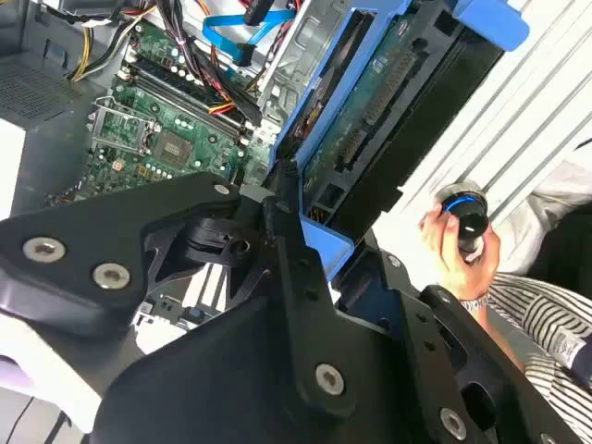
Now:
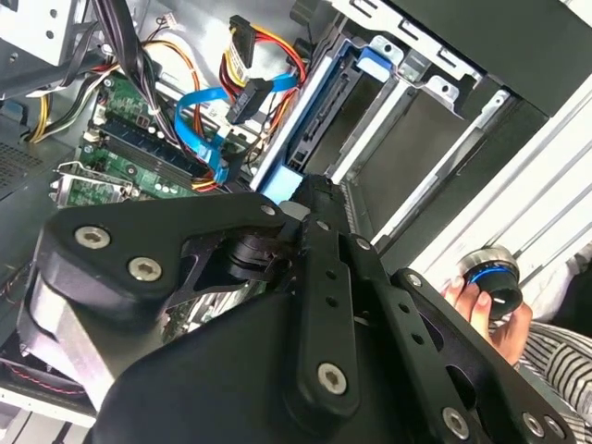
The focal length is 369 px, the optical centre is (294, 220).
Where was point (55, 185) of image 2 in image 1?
[92, 117]
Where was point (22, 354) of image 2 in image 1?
hidden
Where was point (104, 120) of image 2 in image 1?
[135, 59]
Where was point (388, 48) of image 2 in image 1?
out of view
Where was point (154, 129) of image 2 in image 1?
[177, 69]
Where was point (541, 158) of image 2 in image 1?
[501, 98]
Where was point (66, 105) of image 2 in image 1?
[101, 50]
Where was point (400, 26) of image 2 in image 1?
out of view
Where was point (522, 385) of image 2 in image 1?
on the gripper
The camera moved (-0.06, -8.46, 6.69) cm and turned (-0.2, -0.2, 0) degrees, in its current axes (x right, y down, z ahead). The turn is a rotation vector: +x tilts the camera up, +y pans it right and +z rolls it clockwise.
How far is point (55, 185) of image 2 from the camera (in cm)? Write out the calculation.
Same point in image 1: (92, 117)
Lens distortion: small
Corrected for the turn = (92, 117) rotated by (0.2, 0.2, 0) degrees = (93, 116)
Parallax in y = 116 - 185 = -69 px
Pixels from centre = 116 - 220 = -104 px
Depth = (focal length * move down - pixels from centre * move ahead) / parallax = (369 * (-8.46) - (-104) * 6.69) / (-69) = (-3121.74 - (-695.76)) / (-69) = -2425.98 / (-69) = 35.2 cm
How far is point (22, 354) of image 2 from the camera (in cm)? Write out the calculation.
Same point in image 1: hidden, so can't triangulate
Depth ~ 32.1 cm
